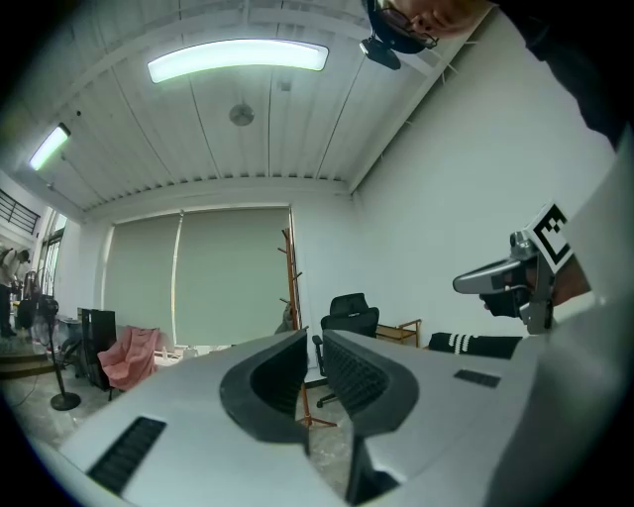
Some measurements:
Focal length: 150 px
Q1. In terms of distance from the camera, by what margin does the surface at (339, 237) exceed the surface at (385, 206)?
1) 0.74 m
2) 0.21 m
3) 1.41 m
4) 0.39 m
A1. 4)

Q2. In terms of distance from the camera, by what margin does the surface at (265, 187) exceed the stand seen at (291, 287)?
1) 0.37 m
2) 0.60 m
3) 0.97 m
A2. 3)

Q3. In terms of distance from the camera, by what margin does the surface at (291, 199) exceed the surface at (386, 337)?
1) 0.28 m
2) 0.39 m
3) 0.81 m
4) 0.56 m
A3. 3)

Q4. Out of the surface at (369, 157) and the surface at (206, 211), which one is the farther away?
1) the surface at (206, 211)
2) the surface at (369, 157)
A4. 1)

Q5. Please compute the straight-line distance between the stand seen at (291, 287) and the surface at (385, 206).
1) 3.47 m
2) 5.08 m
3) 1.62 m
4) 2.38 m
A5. 3)

